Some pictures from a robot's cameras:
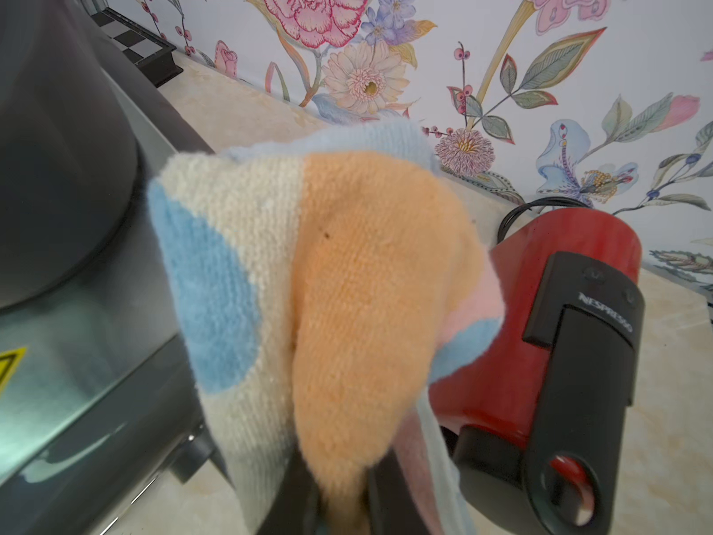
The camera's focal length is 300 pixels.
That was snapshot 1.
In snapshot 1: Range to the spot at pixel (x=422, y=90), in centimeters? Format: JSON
{"answer_cm": 43.7}
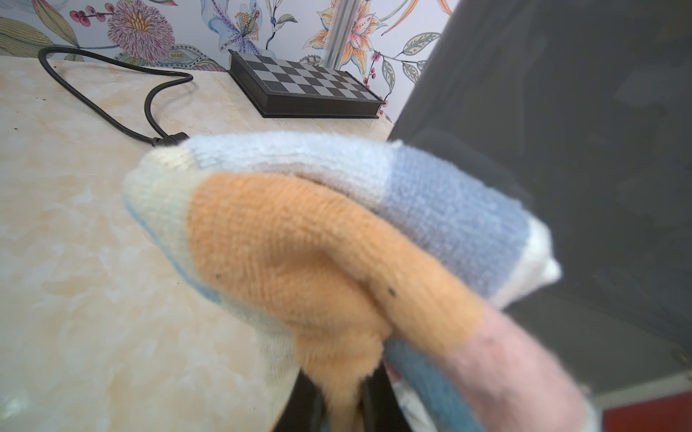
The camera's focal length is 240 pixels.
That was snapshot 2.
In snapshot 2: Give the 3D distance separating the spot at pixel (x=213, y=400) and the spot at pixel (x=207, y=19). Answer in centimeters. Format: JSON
{"answer_cm": 53.7}
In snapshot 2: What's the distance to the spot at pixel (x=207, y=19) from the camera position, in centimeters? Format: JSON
{"answer_cm": 43.5}
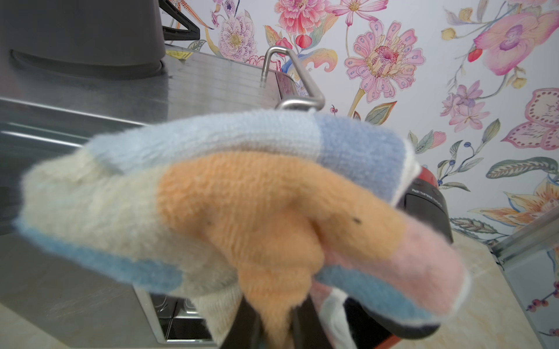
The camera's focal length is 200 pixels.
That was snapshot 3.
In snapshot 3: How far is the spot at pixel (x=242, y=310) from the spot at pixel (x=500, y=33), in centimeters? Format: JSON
{"answer_cm": 58.2}
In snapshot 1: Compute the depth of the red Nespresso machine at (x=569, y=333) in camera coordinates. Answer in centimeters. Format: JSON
{"answer_cm": 18.6}
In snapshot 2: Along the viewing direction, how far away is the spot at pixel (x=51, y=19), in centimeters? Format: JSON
{"answer_cm": 32.5}
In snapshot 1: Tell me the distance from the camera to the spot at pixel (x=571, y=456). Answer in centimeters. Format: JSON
{"answer_cm": 15.6}
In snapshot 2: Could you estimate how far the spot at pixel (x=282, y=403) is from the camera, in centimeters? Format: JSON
{"answer_cm": 7.7}
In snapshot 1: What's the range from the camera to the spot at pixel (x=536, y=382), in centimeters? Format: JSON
{"answer_cm": 18.0}
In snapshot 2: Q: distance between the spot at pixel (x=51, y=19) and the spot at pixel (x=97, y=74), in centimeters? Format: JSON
{"answer_cm": 9.9}
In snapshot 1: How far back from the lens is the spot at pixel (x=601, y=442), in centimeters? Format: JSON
{"answer_cm": 15.9}
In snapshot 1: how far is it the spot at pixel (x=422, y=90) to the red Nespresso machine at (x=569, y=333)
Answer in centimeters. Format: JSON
{"answer_cm": 37.6}
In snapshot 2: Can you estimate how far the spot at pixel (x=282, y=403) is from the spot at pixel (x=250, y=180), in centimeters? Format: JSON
{"answer_cm": 6.7}
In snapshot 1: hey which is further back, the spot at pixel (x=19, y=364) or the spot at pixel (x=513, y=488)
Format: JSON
{"answer": "spot at pixel (x=513, y=488)"}
